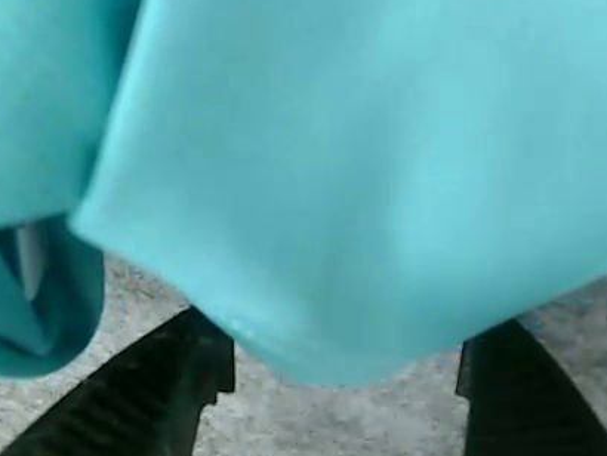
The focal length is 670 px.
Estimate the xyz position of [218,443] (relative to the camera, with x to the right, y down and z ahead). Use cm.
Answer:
(-2.2, 5.4, 17.0)

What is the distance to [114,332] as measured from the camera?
16.6 cm

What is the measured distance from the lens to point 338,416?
5.84 inches

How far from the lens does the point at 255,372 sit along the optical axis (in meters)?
0.15

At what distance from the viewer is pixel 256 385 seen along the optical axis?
151 mm

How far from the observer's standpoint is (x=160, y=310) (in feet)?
0.51

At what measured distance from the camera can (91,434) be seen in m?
0.09

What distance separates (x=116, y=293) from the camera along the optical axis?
0.516 ft

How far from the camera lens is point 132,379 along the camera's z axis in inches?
3.84

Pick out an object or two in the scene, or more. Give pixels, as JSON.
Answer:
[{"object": "teal shirt", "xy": [393, 95]}]

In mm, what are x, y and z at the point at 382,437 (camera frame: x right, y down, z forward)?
(17, 45, 147)
